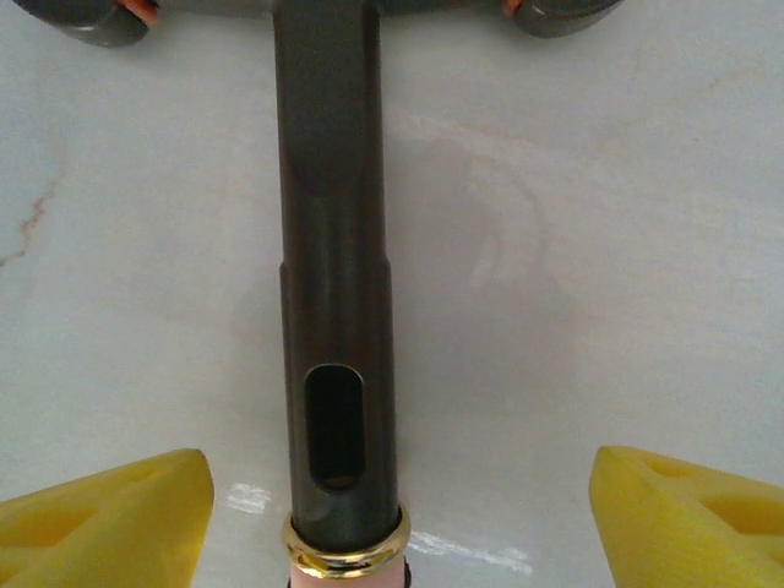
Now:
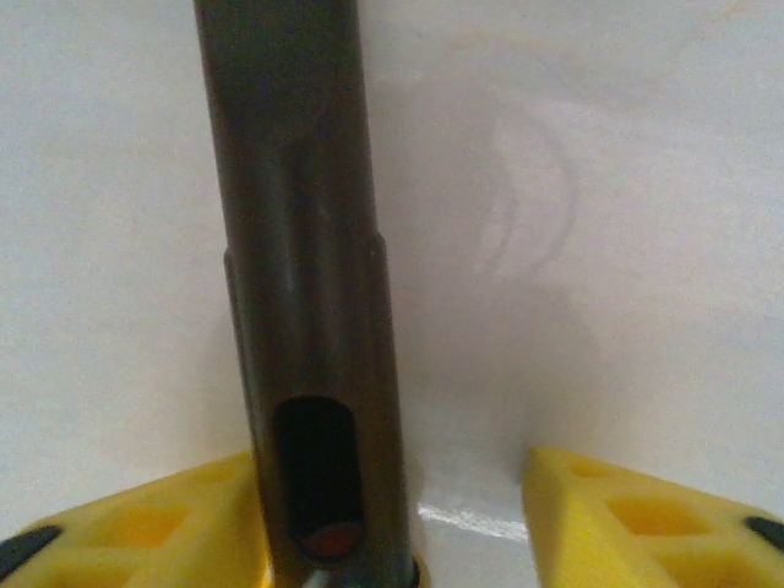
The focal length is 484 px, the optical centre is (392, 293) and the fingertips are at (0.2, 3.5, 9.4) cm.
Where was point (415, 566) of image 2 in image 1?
[400, 511]
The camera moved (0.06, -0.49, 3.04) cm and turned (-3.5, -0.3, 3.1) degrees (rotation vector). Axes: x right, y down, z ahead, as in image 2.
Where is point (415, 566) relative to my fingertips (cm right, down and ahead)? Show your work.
In image 1: (400, 511)
Lens distortion: small
Corrected for the turn = (400, 511) rotated by (3.5, 0.3, -3.1) degrees = (413, 476)
Disparity in y = 476 - 566 = -90 px
Pixels from centre = 476 - 293 = 183 px
Depth = (focal length * move down - pixels from centre * move ahead) / disparity = (484 * (-0.49) - 183 * 3.04) / (-90) = (-237.16 - 556.32) / (-90) = -793.48 / (-90) = 8.8 cm
Right of the camera = (x - centre x) * depth / focal length = (415 - 392) * 8.8 / 484 = 0.4 cm
Down from the camera = (y - centre y) * depth / focal length = (566 - 293) * 8.8 / 484 = 5.0 cm
From the fingertips = (right, down, depth) - fingertips = (0.4, 5.0, 8.8) - (0.2, 3.5, 9.4) = (0.2, 1.5, -0.6) cm
Between the fingers? maybe
